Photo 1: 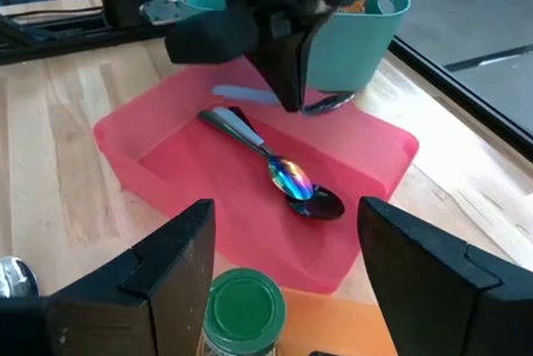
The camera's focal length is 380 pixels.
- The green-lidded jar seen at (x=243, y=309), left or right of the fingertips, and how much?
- 1.9 centimeters left
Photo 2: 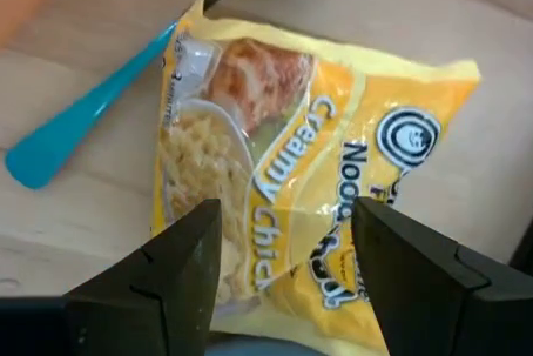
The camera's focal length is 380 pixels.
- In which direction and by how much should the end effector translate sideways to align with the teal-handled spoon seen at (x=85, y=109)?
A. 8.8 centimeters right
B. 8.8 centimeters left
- B. 8.8 centimeters left
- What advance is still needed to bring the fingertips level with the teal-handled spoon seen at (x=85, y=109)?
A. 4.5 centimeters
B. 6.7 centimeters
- B. 6.7 centimeters
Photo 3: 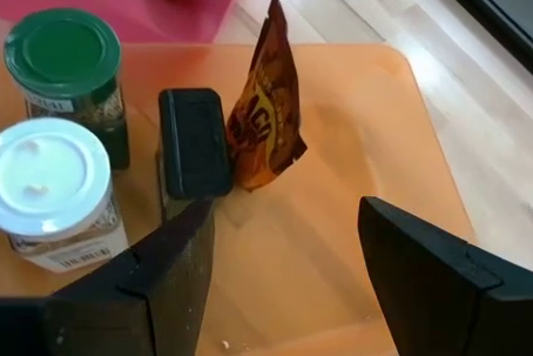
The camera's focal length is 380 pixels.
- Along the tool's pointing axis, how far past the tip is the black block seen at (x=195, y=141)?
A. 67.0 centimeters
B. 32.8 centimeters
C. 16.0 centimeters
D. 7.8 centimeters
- D. 7.8 centimeters
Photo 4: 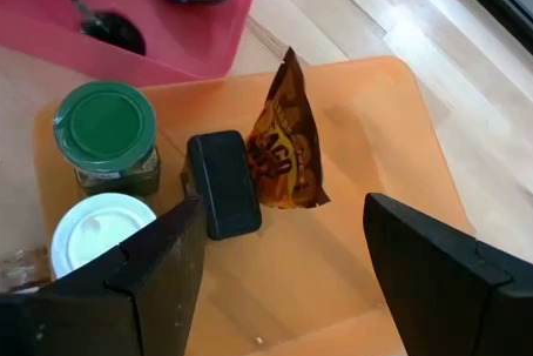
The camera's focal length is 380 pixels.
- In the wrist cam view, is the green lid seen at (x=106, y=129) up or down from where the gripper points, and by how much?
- 0.4 centimeters up
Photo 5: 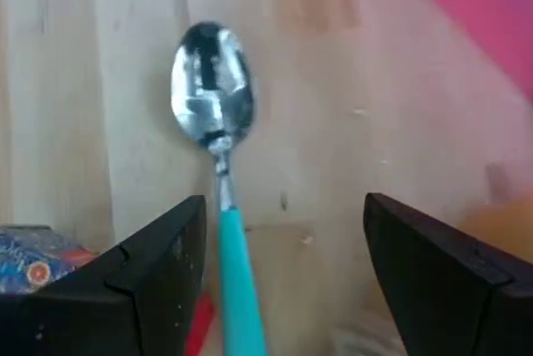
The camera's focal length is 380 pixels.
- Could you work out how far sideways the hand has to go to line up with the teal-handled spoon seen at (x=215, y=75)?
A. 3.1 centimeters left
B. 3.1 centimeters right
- A. 3.1 centimeters left
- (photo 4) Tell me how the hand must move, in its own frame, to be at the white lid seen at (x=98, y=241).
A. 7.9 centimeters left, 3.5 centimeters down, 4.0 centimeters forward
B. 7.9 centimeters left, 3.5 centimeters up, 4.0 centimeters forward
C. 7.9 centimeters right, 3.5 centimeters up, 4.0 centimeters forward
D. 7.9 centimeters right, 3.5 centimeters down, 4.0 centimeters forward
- A. 7.9 centimeters left, 3.5 centimeters down, 4.0 centimeters forward
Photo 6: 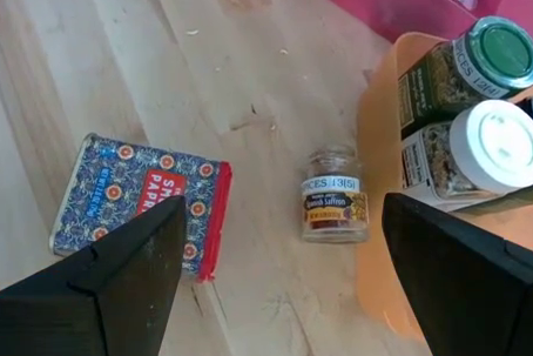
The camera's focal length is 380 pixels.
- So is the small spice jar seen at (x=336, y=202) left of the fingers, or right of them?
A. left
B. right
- B. right
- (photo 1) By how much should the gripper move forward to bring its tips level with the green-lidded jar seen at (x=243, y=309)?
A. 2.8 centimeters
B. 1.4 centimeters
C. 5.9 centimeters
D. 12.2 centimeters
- C. 5.9 centimeters
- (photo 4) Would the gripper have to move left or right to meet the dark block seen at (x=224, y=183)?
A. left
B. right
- A. left
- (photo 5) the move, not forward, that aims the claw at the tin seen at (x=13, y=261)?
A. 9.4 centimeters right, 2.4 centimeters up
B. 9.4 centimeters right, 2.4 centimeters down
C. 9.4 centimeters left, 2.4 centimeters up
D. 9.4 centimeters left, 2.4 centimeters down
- D. 9.4 centimeters left, 2.4 centimeters down
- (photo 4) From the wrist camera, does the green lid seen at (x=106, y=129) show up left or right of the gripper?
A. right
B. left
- B. left
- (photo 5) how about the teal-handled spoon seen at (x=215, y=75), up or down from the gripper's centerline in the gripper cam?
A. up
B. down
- A. up
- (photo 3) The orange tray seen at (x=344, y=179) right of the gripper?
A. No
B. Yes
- B. Yes
